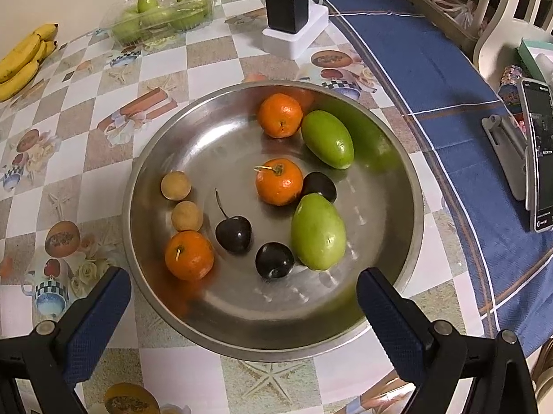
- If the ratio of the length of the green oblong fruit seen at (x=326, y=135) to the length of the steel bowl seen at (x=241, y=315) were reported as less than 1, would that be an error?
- No.
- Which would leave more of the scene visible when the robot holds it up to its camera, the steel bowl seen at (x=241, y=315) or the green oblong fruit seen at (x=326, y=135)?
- The green oblong fruit.
